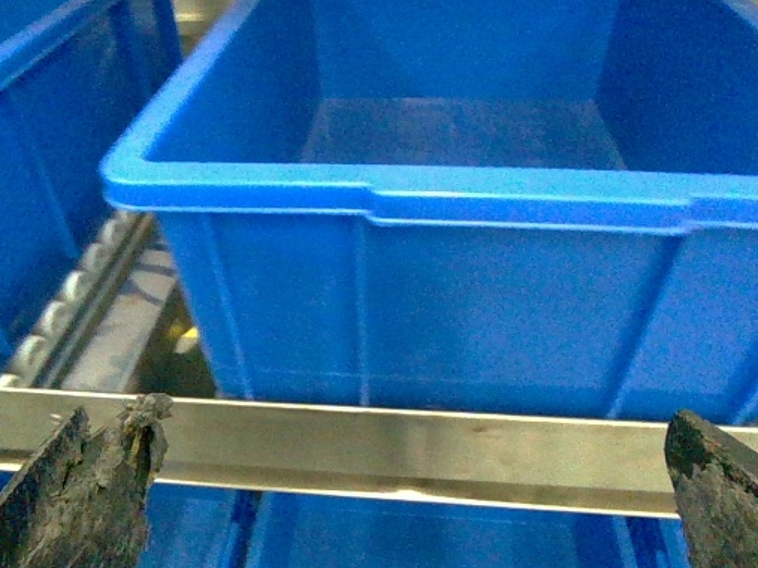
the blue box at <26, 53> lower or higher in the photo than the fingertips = higher
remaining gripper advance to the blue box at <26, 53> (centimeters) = 33
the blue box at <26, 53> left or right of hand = left
